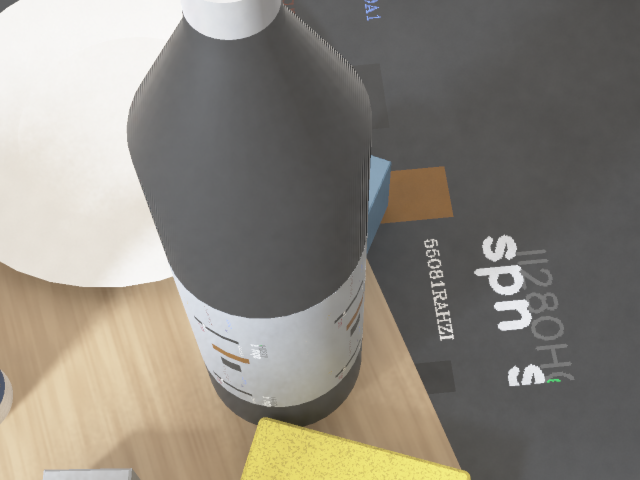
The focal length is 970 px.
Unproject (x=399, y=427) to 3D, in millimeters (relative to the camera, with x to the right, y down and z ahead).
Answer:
(44, 103, 530)

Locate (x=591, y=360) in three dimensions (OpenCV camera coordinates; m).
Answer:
(0.153, 0.068, 0.547)

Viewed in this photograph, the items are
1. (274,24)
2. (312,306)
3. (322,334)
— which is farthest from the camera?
(322,334)

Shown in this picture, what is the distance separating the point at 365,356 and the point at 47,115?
26.2 cm

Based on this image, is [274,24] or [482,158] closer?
[274,24]

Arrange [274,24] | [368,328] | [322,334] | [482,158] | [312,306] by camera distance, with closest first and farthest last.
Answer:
[274,24] < [312,306] < [322,334] < [368,328] < [482,158]

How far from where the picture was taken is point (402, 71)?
25.34 inches

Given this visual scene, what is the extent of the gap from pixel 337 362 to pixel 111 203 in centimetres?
20.2

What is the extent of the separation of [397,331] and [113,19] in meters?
0.293

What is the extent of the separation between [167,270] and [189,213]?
0.238 metres

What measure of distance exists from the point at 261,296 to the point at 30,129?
31.1cm

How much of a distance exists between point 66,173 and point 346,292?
267mm

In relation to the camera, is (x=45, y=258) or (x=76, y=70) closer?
(x=45, y=258)

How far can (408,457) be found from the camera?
0.490m

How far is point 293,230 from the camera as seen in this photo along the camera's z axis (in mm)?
333

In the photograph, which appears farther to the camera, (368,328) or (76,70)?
(76,70)

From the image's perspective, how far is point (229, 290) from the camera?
37.3 cm

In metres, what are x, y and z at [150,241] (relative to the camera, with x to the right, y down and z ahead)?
(-0.101, 0.001, 0.575)

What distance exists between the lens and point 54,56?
0.648 m

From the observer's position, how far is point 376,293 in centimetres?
56.8

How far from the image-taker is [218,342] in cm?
43.5

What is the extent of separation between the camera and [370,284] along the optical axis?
0.571 meters

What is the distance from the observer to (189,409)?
1.764 feet
